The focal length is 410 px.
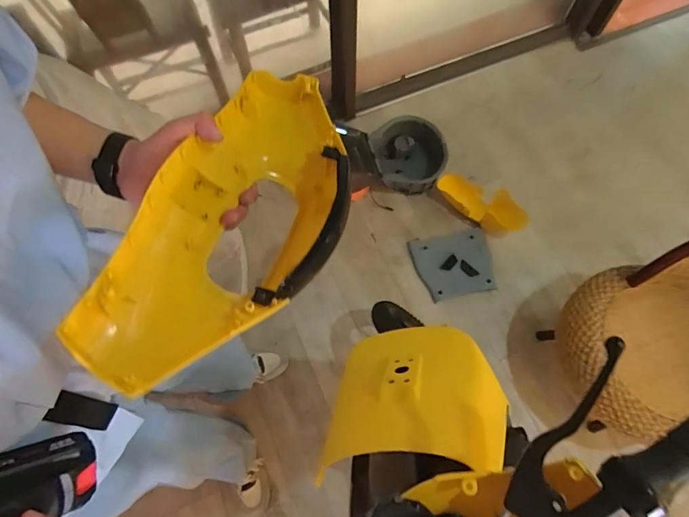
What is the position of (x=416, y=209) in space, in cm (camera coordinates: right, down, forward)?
(27.4, -18.6, 156.4)

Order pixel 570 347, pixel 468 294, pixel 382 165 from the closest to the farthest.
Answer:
1. pixel 570 347
2. pixel 468 294
3. pixel 382 165

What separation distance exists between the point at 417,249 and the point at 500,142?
60.4cm

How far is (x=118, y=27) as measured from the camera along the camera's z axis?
49.62 inches

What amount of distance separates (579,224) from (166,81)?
1612 millimetres

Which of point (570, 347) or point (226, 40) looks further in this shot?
point (226, 40)

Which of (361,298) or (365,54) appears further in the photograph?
(365,54)

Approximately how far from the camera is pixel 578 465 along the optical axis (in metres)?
0.369

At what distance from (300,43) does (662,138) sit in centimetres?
152.0

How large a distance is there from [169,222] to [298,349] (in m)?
1.126

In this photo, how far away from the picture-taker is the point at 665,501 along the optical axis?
33.0 cm

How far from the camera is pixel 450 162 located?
1.680 meters

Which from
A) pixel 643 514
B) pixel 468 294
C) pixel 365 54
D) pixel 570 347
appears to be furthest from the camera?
pixel 365 54

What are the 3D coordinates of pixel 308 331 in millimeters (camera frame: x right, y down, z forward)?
(-127, 260, 1472)

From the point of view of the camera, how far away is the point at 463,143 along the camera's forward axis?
1713 mm

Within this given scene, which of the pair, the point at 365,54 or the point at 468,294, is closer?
the point at 468,294

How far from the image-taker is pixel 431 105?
173.0 centimetres

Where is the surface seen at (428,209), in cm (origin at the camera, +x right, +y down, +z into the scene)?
(31.8, -18.7, 156.8)

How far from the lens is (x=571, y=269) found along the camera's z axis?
1.507m

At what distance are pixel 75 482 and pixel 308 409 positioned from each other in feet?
3.279

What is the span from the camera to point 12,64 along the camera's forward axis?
0.355 meters

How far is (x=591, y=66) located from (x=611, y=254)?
2.836 ft

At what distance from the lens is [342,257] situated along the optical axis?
154.2 centimetres
